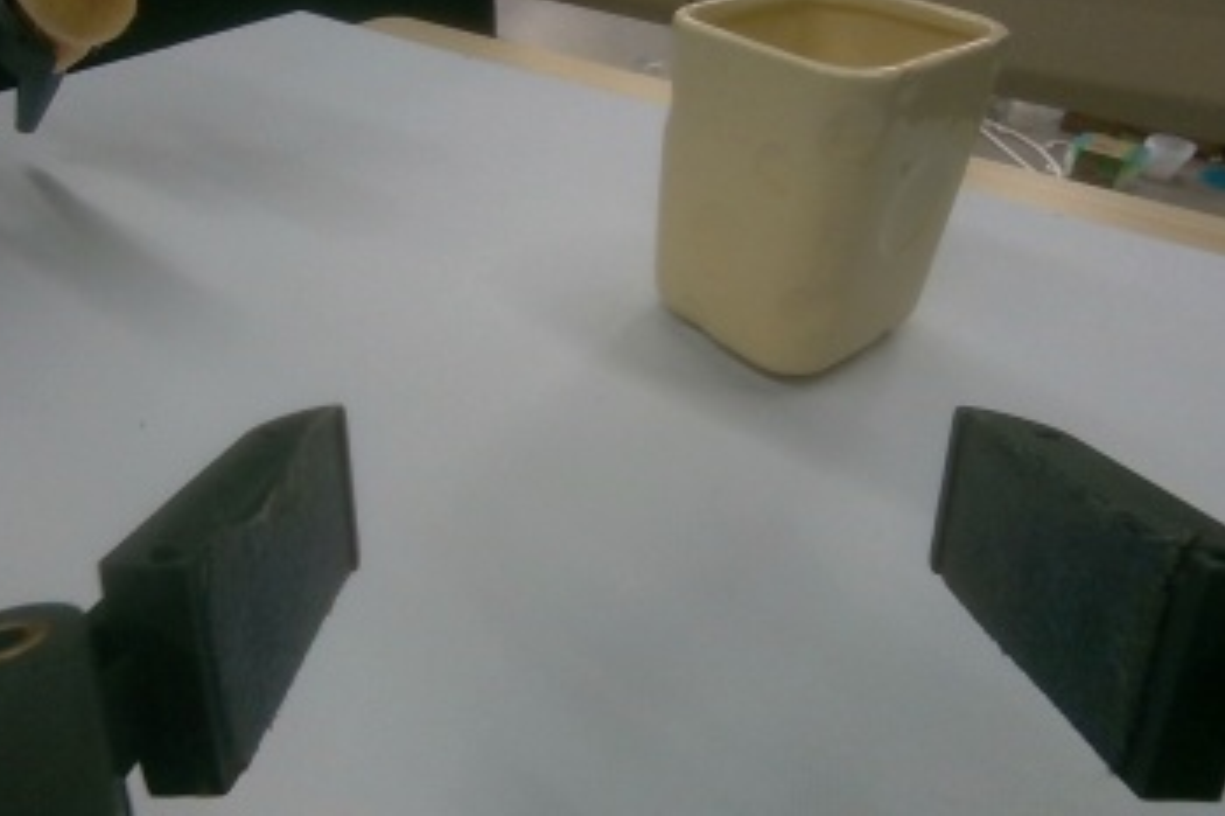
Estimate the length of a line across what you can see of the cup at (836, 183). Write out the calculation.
Real size ≈ 9.6 cm
Edge pixels: (666, 141), (948, 212)
Apparent size = sqrt((948 - 666)^2 + (212 - 141)^2) = 291 px
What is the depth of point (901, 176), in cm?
22.4
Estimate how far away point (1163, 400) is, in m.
0.266
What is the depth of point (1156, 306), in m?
0.311
